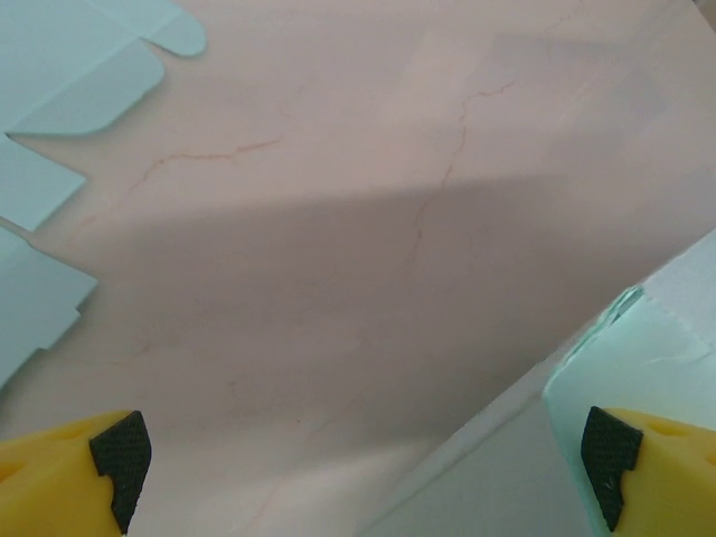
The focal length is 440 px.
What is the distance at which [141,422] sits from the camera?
94mm

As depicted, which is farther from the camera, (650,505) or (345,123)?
(345,123)

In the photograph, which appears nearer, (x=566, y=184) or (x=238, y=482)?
(x=238, y=482)

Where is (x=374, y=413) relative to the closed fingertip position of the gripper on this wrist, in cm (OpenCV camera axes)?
(0.6, 3.9, 13.1)

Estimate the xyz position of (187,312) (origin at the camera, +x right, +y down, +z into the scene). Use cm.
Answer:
(-8.3, 2.2, 21.4)

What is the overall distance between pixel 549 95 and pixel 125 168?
0.354 m

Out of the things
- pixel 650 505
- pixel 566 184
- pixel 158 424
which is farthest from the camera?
pixel 566 184

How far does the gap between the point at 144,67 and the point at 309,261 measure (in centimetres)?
15.5

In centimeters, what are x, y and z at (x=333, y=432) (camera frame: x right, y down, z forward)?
(-1.2, 8.0, 21.4)

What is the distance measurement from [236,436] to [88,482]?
5.08 inches

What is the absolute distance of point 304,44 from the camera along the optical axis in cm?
31.7

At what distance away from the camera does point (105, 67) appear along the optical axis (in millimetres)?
253

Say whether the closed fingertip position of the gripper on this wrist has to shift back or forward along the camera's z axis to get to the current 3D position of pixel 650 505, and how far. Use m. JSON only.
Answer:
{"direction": "back", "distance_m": 0.020}

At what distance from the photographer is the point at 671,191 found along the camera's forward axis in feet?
1.306

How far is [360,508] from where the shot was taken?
0.203m

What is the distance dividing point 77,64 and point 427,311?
9.67 inches

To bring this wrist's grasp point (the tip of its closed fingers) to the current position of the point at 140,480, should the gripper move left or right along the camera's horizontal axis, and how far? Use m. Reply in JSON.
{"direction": "left", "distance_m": 0.048}

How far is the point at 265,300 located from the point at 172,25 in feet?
0.641

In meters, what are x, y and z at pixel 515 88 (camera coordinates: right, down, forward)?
(0.137, -0.156, 0.381)

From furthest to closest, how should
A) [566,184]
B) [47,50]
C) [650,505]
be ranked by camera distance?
[566,184] → [47,50] → [650,505]

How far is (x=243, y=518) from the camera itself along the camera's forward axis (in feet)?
0.612

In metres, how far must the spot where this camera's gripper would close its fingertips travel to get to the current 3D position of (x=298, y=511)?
0.128

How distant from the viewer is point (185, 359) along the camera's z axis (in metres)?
0.205

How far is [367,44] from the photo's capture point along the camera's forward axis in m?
0.340

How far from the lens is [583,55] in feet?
1.464

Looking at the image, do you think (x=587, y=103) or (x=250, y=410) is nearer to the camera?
(x=250, y=410)

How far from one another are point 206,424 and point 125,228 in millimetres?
105
